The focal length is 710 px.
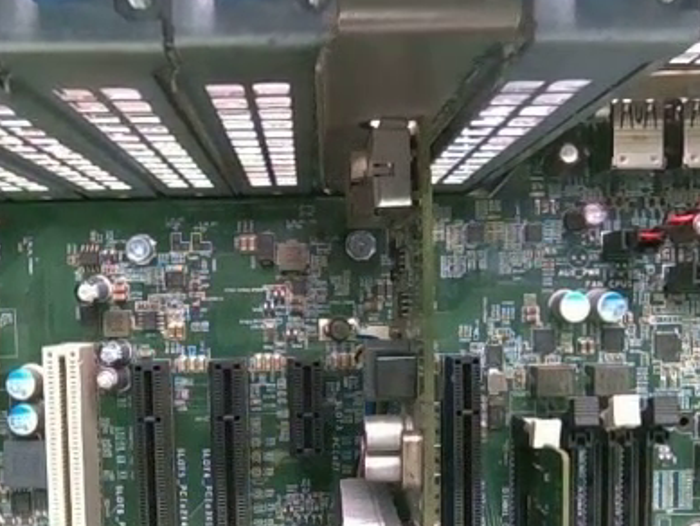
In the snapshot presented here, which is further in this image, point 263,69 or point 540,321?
point 540,321

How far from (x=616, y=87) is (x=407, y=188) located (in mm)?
33

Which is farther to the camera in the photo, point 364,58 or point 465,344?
point 465,344

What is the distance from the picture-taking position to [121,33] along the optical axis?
8.3cm

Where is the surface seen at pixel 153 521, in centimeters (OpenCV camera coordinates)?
(-5.3, 6.9, 18.3)

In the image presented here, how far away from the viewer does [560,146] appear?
0.188 meters

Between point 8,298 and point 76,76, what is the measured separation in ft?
0.380

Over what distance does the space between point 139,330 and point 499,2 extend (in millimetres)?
136

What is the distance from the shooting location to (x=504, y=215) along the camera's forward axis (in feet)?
0.641

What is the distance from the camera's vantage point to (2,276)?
0.187 metres

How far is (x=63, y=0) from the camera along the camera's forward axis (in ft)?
0.265

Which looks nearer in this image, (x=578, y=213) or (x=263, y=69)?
(x=263, y=69)

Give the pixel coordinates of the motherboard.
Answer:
(200, 294)

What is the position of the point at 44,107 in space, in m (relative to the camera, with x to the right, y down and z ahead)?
(-0.044, -0.022, 0.104)

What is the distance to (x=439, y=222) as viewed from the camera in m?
0.195

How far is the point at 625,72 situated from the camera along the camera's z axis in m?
0.098

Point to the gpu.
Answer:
(394, 438)

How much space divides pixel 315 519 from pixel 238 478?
0.024m

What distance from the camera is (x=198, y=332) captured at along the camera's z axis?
0.619 feet
